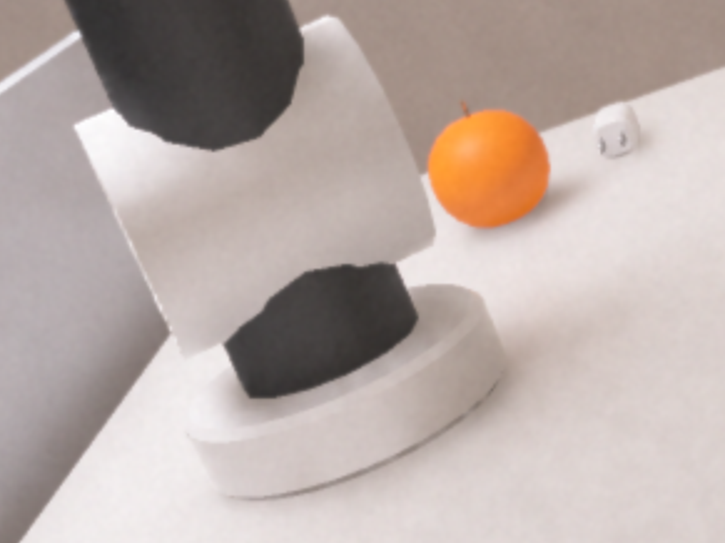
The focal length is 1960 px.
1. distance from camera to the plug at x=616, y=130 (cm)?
113.5
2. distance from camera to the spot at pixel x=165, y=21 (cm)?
78.0
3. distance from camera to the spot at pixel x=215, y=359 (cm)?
108.2
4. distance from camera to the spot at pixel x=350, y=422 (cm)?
80.9
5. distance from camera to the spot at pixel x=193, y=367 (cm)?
108.6
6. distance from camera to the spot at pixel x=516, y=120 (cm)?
108.6
